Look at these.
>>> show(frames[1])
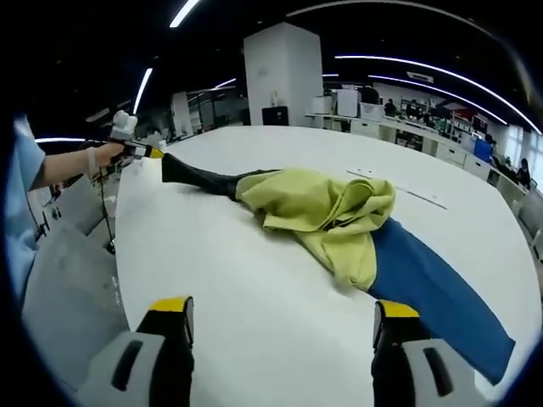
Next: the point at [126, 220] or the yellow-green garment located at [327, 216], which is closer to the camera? The yellow-green garment located at [327, 216]
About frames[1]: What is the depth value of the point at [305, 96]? Roughly 2.464 m
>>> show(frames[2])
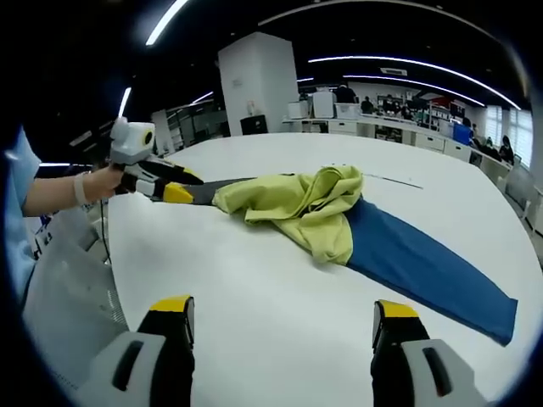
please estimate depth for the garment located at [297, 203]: Roughly 0.276 m
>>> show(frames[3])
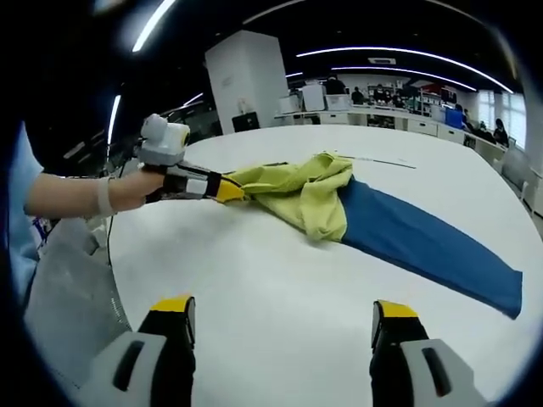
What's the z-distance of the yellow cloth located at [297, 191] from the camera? Roughly 0.282 m
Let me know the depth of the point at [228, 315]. Roughly 0.159 m
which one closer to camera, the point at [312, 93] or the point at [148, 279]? The point at [148, 279]
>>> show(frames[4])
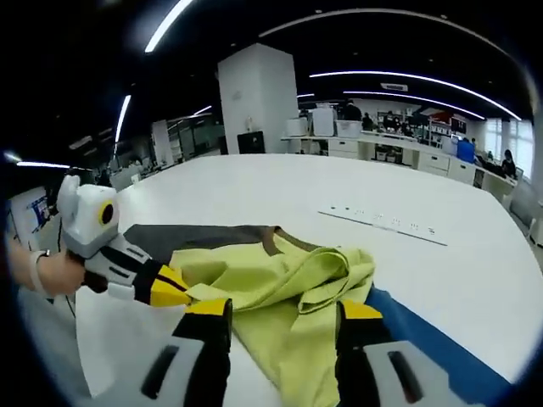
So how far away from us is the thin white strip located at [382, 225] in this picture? Roughly 0.307 m
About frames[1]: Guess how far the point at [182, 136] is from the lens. Roughly 4.644 m
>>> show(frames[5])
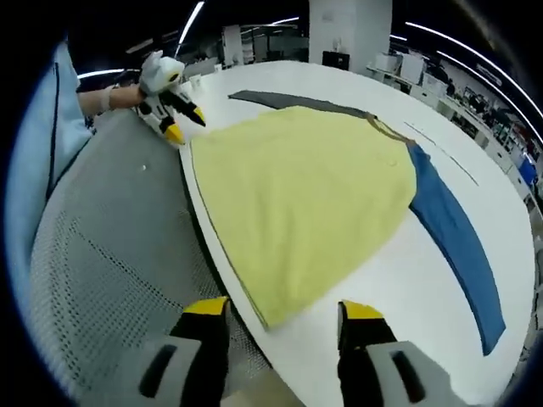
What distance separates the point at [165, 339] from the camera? Roughly 0.052 m
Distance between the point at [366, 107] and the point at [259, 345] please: Roughly 0.582 m
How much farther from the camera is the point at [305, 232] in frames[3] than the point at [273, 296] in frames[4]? 0.070 m
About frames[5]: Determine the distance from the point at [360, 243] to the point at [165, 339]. Roughly 0.182 m
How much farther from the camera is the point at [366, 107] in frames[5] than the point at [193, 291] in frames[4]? 0.239 m
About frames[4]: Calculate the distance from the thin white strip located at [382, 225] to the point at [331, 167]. Roughly 0.424 m
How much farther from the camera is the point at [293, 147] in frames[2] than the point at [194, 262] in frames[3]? 0.491 m
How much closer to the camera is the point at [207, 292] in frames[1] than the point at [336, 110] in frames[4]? 1.828 m
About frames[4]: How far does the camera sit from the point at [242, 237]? Roughly 0.312 m
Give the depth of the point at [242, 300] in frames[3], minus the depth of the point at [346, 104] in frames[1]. -1.746 m
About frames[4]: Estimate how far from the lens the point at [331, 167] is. Roughly 0.673 m
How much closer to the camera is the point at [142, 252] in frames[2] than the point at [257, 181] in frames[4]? 0.329 m
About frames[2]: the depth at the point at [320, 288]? Roughly 0.185 m
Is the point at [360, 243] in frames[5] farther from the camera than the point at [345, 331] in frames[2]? Yes
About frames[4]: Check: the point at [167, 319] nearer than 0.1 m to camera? No
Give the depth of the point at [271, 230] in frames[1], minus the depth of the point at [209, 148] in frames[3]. -0.667 m
